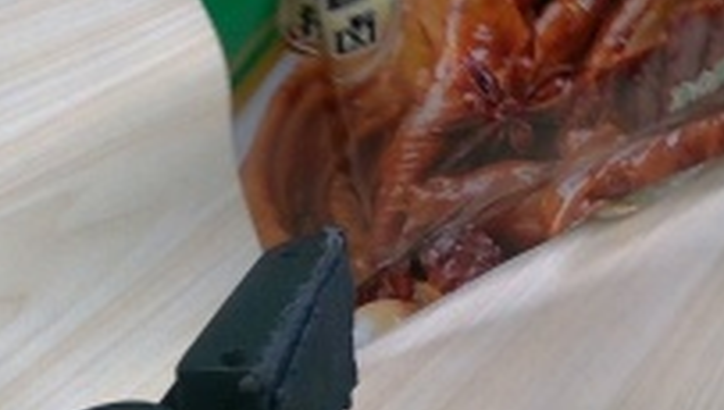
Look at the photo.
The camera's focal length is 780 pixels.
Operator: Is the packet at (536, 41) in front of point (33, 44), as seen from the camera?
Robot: yep
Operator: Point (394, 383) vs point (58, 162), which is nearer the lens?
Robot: point (394, 383)
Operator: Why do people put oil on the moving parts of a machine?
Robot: Oil reduces friction, so the parts move smoothly and wear out more slowly.
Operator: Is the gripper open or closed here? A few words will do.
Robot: Can't tell; only one finger is clearly visible.
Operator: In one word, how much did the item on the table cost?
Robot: Unknown
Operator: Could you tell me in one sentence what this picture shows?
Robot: A dark gripper finger reaches toward a glossy food packet printed with reddish-brown, glazed-looking food, lying on a pale wood-grain surface.
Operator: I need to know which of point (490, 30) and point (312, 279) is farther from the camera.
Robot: point (490, 30)
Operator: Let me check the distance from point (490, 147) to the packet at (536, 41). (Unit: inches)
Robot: around 1.1 inches
